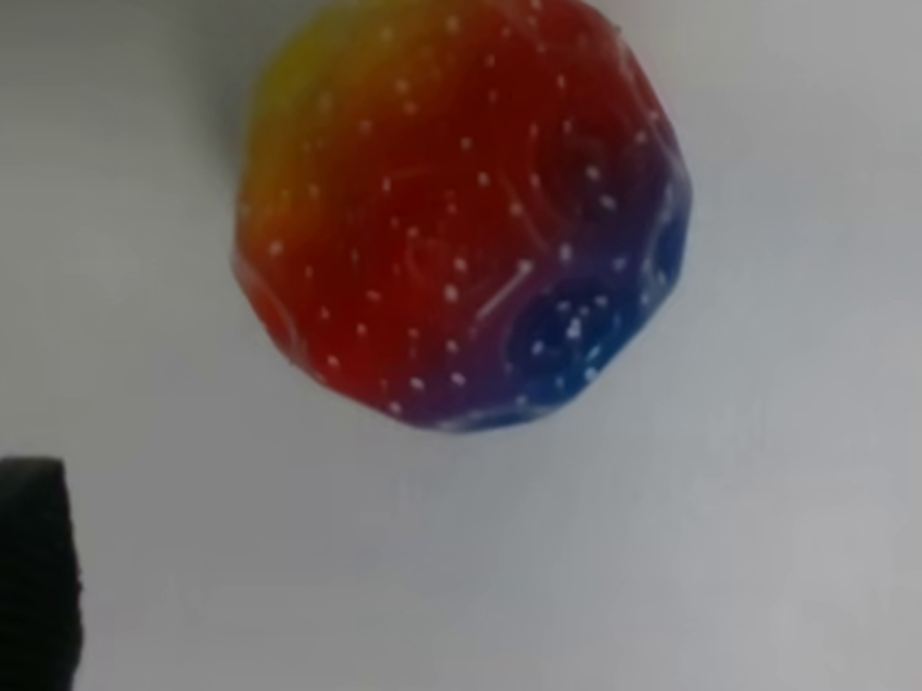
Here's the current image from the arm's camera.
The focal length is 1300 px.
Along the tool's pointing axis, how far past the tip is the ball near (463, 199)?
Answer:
0.051 meters
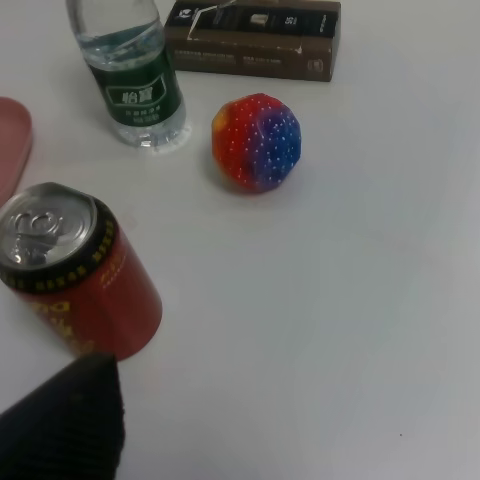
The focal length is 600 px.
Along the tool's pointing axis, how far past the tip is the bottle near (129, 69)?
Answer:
0.350 meters
